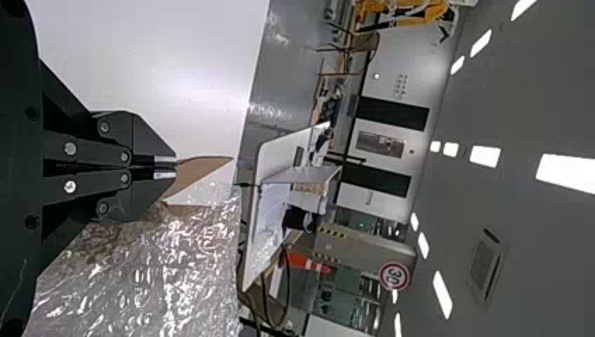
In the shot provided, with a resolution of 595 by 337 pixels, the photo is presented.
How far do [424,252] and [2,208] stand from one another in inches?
305.43

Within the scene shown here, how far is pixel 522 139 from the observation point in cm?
370.0

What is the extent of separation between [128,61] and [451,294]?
5.43 m

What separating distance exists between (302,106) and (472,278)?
3.22 metres

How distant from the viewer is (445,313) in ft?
15.16

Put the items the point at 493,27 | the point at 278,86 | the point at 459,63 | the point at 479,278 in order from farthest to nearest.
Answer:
the point at 459,63, the point at 493,27, the point at 479,278, the point at 278,86

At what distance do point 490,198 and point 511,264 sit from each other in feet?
3.95

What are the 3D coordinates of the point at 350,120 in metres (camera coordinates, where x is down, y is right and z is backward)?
(-1.538, 1.696, -9.865)

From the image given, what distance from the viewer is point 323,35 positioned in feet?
13.81

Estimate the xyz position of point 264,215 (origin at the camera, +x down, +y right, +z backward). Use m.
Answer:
(0.187, -0.129, -1.181)

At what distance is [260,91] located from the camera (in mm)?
2765

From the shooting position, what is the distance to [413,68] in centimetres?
919.9

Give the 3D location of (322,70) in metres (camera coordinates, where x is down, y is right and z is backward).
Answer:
(-1.446, 0.363, -4.544)

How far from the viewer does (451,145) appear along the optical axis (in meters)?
7.05

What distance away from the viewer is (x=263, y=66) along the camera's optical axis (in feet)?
8.87

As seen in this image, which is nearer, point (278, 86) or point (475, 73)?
point (278, 86)

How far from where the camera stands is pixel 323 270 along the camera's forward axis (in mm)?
4972

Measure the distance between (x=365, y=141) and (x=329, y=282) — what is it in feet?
16.75

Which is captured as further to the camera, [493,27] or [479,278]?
[493,27]

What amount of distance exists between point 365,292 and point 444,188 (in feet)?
17.84

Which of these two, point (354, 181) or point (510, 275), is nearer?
point (510, 275)

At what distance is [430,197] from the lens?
25.821ft

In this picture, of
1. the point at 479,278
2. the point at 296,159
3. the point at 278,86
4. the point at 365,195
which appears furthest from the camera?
the point at 365,195
